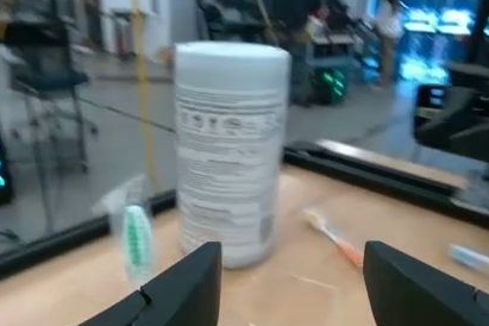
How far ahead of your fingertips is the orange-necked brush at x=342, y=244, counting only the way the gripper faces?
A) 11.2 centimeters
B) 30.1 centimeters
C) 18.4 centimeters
B) 30.1 centimeters
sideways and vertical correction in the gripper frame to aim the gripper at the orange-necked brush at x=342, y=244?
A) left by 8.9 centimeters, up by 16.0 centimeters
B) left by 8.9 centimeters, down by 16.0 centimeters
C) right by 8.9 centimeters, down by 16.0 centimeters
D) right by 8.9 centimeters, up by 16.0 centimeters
C) right by 8.9 centimeters, down by 16.0 centimeters
